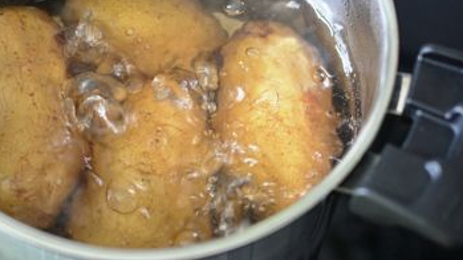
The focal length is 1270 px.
How far should the jaws open to grab the water bubble at x=101, y=116? A rough figure will do.
1 inch
Report the depth value at the whole potato at x=15, y=116. A rough figure will do.
24 inches
